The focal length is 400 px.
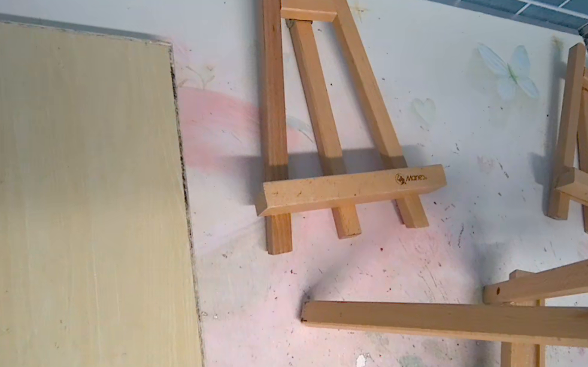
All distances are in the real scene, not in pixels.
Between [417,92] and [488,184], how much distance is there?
5.47 inches

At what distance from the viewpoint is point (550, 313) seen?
0.733ft

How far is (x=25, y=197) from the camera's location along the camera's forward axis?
11.19 inches

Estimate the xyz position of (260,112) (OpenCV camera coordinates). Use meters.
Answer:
(-0.032, -0.062, 0.402)

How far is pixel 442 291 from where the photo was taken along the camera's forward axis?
0.414 metres

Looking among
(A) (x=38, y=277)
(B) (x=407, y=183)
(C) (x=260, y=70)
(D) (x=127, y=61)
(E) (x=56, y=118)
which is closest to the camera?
(A) (x=38, y=277)

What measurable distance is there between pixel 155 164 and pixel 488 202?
1.258 feet

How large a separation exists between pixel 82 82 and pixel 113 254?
0.423 feet

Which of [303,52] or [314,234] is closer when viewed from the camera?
[314,234]

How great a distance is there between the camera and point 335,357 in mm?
345

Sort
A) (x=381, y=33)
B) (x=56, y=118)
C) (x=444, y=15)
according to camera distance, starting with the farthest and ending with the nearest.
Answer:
(x=444, y=15)
(x=381, y=33)
(x=56, y=118)

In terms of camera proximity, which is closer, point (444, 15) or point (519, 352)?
point (519, 352)

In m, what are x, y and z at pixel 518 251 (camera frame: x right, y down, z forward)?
(0.276, 0.080, 0.479)

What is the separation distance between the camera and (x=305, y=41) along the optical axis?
432 mm

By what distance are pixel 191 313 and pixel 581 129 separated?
2.012ft

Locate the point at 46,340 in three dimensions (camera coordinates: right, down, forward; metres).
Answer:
(-0.162, 0.097, 0.259)

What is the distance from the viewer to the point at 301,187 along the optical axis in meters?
0.337

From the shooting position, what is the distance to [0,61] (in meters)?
0.309

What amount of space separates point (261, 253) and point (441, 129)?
0.276 metres

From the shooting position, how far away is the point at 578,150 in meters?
0.591

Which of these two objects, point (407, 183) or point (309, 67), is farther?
point (309, 67)

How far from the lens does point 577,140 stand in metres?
0.602
